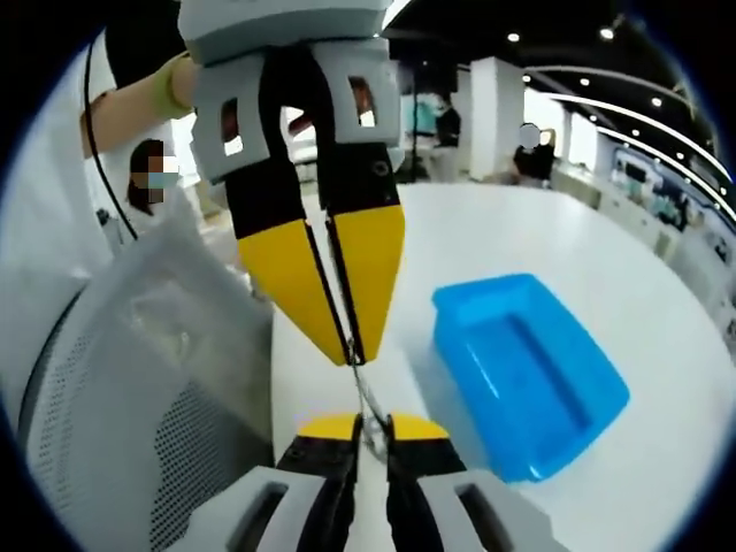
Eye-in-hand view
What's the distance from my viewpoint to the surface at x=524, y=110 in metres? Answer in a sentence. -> That's 2.449 m.
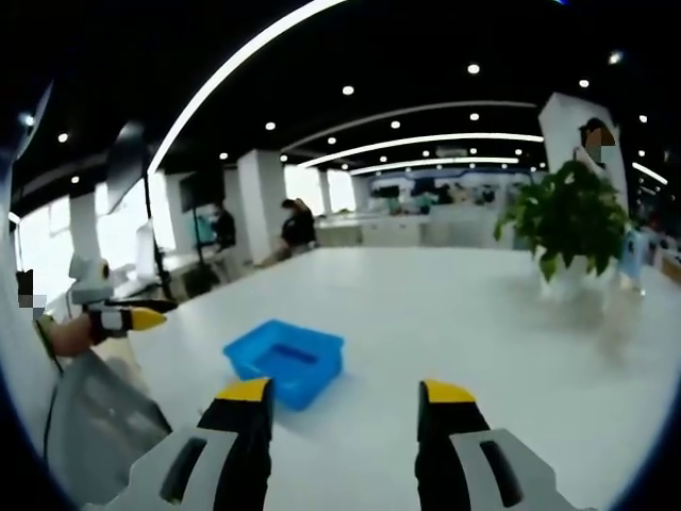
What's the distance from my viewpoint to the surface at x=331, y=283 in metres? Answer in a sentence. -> That's 0.732 m.
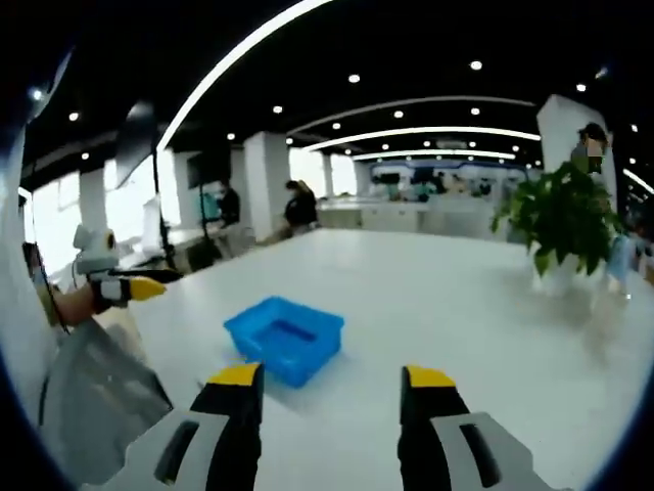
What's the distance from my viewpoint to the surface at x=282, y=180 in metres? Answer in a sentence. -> That's 4.137 m.
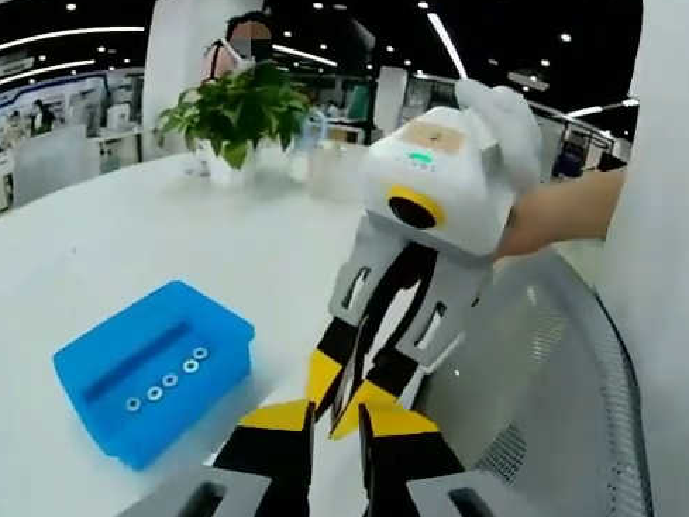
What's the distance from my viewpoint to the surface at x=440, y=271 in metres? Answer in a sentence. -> That's 0.154 m.
